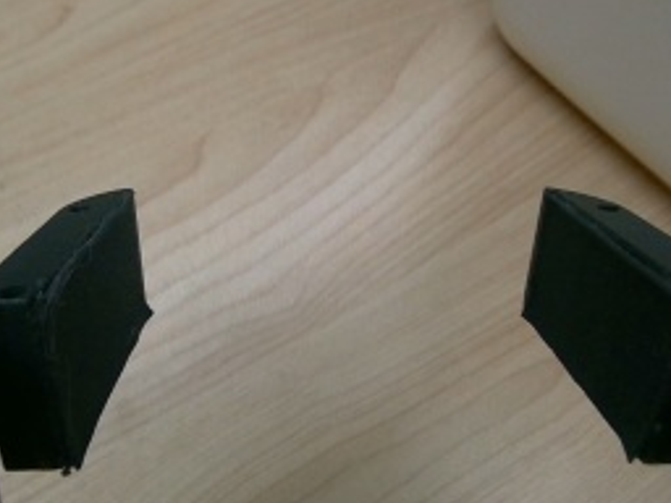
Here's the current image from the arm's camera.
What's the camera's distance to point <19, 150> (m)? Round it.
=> 0.20 metres, roughly.
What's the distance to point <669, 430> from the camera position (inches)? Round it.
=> Maybe 3 inches.
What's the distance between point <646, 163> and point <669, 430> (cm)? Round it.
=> It's about 15 centimetres.
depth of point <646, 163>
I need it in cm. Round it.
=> Approximately 21 centimetres.
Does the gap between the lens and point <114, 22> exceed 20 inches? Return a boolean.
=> false
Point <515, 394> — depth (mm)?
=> Approximately 173 millimetres.
